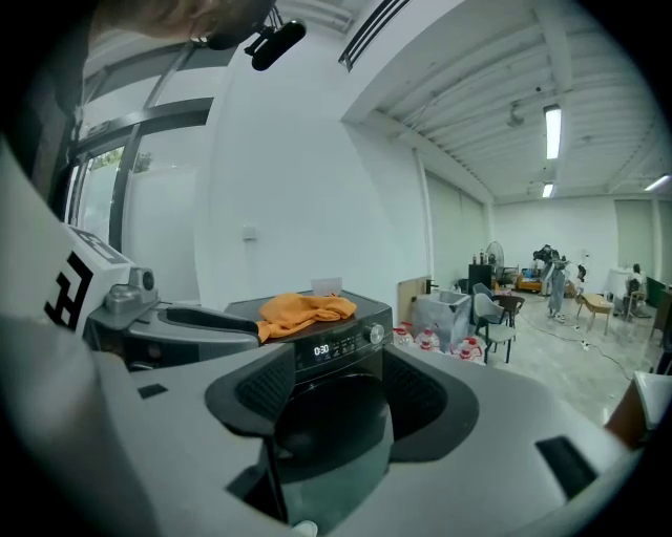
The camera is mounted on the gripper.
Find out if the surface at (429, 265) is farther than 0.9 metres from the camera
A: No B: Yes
B
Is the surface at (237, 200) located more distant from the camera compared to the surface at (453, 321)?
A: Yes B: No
B
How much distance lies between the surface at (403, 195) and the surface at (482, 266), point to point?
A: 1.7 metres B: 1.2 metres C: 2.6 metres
A
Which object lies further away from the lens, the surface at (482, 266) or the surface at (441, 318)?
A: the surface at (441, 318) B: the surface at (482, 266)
B
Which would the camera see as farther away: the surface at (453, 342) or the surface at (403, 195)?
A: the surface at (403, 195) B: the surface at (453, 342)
A
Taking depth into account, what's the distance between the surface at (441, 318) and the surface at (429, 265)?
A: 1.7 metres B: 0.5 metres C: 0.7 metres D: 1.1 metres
C
